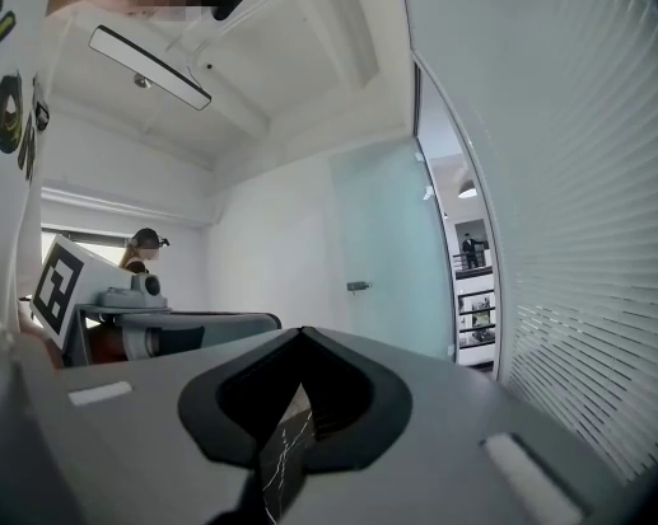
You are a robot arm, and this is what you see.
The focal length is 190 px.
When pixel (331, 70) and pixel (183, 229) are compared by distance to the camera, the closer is pixel (331, 70).
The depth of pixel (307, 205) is 6.7 ft.
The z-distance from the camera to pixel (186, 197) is 7.4 ft.
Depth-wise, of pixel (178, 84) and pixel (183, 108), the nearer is pixel (178, 84).
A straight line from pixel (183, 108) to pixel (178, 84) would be 3.3 ft long.
